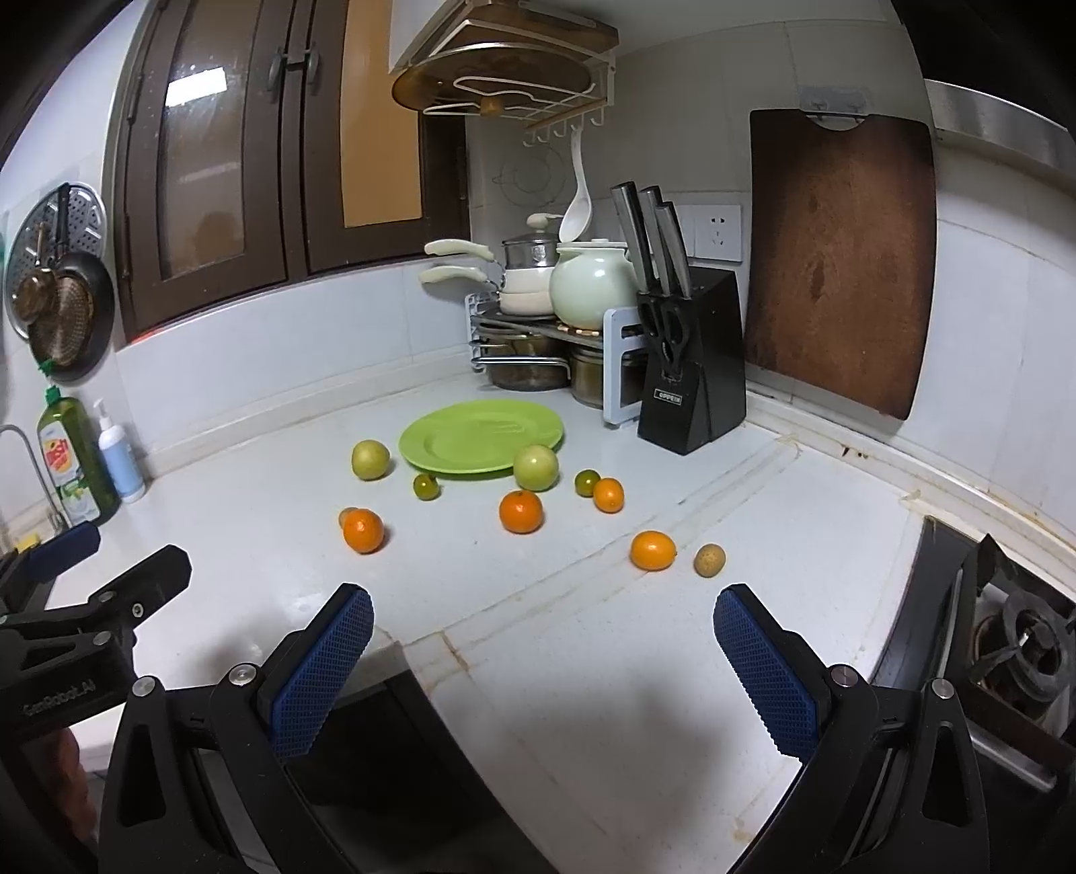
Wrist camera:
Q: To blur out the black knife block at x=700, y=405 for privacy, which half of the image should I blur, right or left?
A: right
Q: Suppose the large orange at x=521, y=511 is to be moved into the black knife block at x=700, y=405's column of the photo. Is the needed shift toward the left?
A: no
